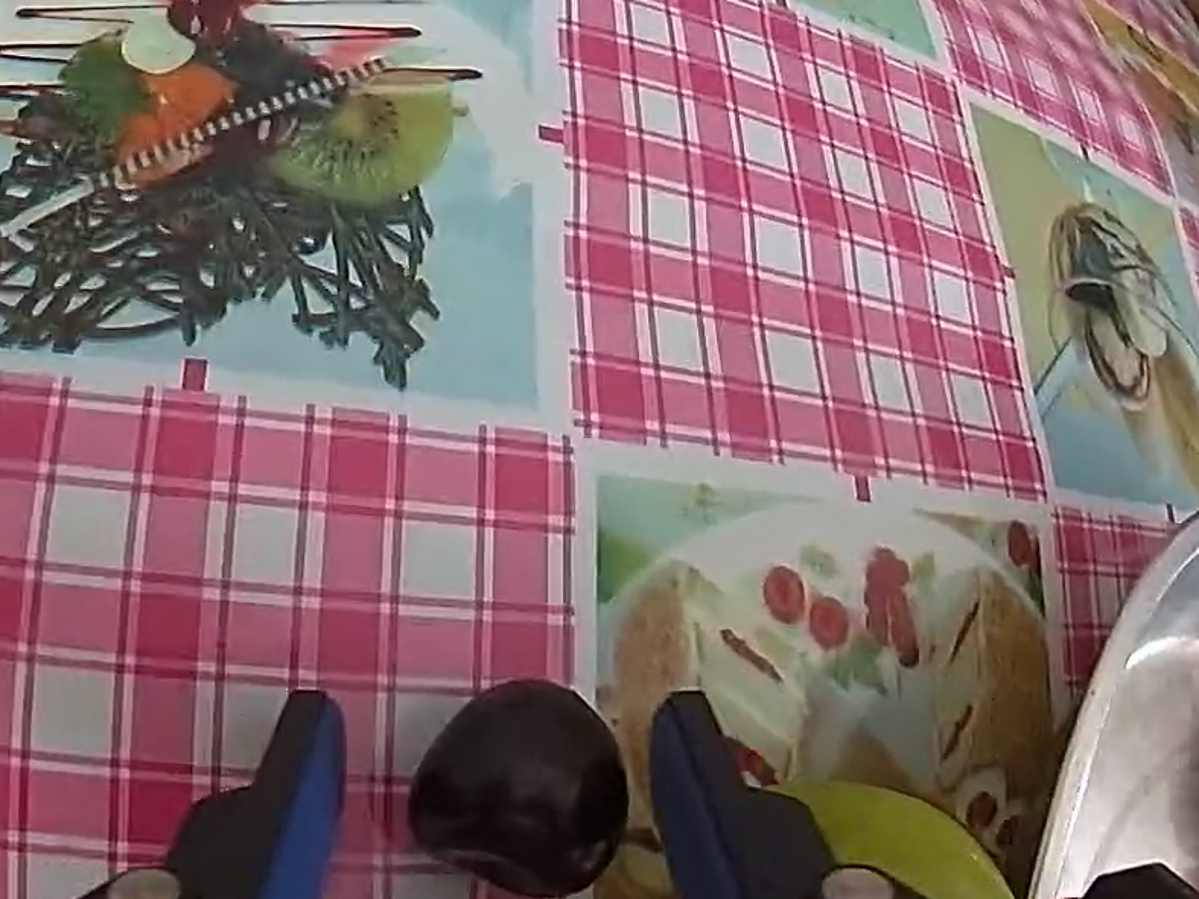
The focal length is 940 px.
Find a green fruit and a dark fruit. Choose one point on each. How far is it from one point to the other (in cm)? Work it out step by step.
Green fruit: at (886, 829), depth ~ 12.1 cm
Dark fruit: at (522, 788), depth ~ 11.5 cm
Offset in the image plane ~ 5.5 cm
Depth offset = 12.1 - 11.5 = 0.6 cm
Total distance = sqrt(offset in the image plane**2 + depth offset**2) = sqrt(5.5**2 + 0.6**2) = 5.5 cm
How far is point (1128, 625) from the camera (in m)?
0.15
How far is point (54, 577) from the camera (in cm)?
12.3
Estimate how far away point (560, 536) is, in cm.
15.0
